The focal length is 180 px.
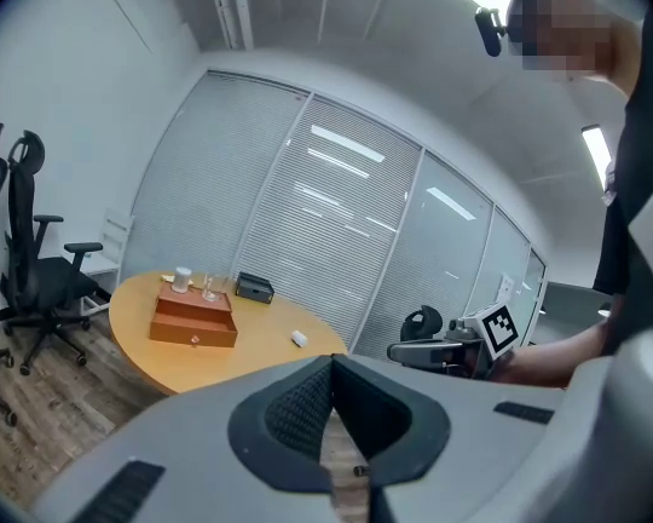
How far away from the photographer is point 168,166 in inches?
44.17

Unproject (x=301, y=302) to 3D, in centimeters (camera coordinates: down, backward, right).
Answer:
(30.9, -135.9, -18.8)

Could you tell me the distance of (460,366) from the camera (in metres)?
0.210

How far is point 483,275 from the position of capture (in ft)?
5.334

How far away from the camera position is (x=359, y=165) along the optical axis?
1.354m

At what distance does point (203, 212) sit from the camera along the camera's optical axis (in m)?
1.208

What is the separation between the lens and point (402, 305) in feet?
4.882

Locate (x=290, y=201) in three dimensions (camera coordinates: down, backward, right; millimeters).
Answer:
(-444, -1298, -264)

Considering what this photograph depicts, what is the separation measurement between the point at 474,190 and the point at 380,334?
1771 mm

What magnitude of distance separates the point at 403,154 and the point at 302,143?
34.32 inches

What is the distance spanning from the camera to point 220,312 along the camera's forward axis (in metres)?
0.555

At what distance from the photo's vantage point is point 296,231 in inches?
51.97

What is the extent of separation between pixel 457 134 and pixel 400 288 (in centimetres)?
177.7

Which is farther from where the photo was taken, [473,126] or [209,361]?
[473,126]

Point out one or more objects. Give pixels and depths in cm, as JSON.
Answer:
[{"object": "box", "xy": [192, 320], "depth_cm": 50.3}]

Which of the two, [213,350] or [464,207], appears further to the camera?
[464,207]

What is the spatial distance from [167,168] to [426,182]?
7.339 feet

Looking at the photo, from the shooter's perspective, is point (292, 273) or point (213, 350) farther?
point (292, 273)
